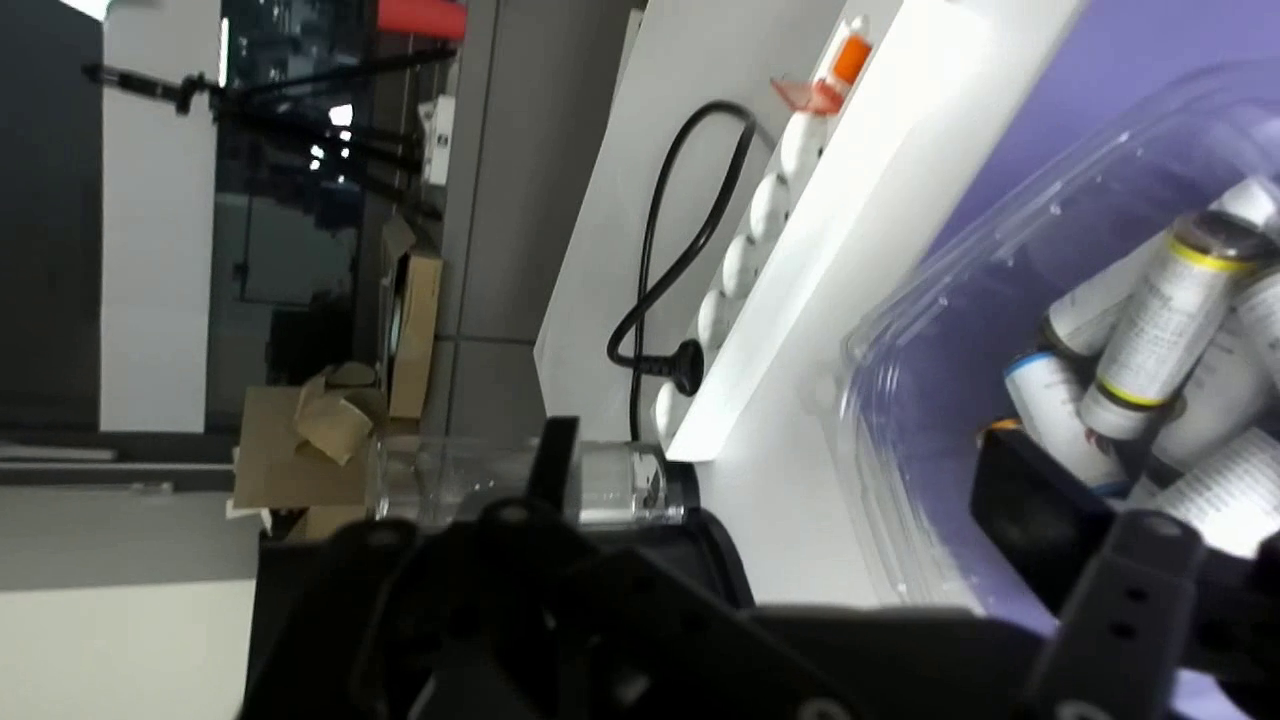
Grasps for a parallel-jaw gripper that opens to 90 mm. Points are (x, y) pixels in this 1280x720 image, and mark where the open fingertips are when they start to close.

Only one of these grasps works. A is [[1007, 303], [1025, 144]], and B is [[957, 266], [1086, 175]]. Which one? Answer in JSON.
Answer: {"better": "A", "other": "too_narrow"}

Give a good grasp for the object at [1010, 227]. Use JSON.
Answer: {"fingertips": [[950, 237], [979, 293]]}

